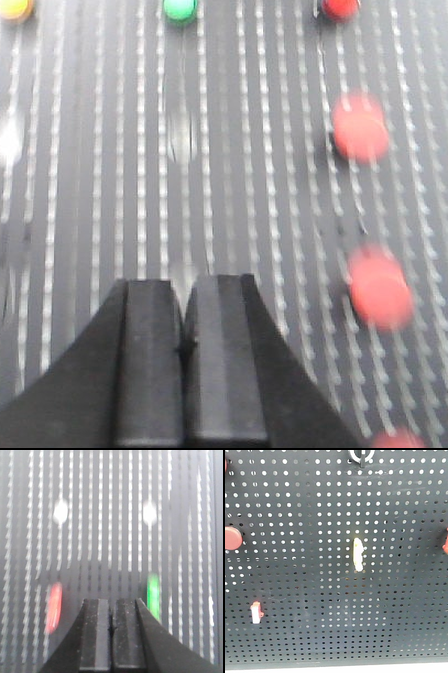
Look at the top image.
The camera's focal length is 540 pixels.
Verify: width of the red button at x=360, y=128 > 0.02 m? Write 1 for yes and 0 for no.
1
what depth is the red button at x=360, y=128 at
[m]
Somewhere near 0.374 m.
